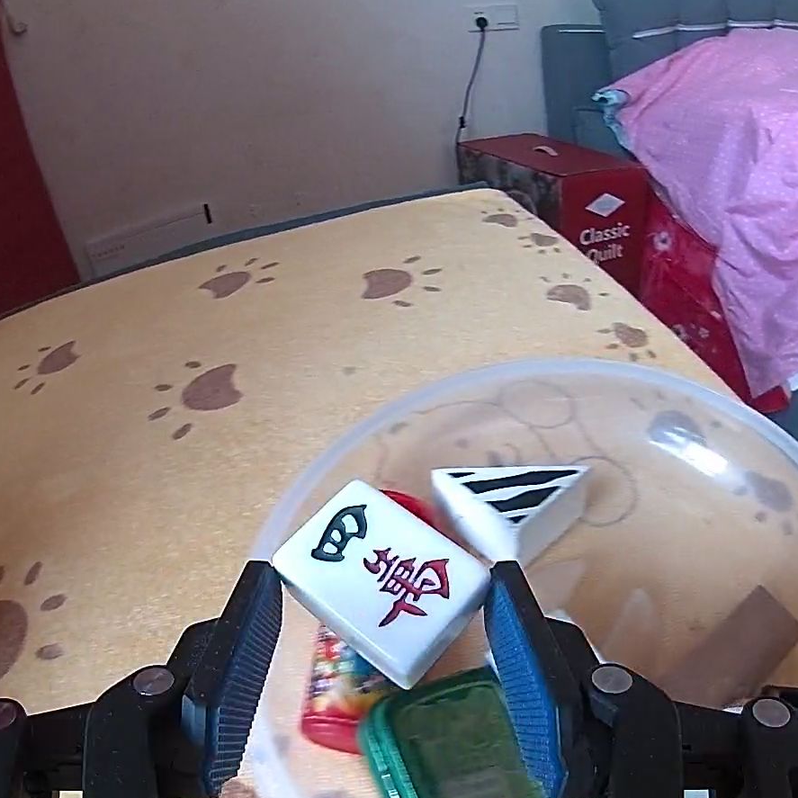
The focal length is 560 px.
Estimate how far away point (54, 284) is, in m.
1.255
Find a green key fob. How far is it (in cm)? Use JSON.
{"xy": [456, 769], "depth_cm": 11.9}
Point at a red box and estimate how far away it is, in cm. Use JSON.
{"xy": [600, 220], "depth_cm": 119.3}
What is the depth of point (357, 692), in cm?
14.4
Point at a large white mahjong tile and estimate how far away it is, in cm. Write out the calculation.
Location: (375, 607)
Endpoints: (335, 631), (426, 523)
Size in pixels = sqrt((426 - 335)**2 + (631 - 523)**2) = 141 px
True size ~ 2.9 cm
Distance = focal length * true size / size in pixels = 560 * 2.9 / 141 = 11.5 cm
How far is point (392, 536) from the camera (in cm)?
11.5
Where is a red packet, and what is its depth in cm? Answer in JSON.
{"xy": [335, 697], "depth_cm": 14.3}
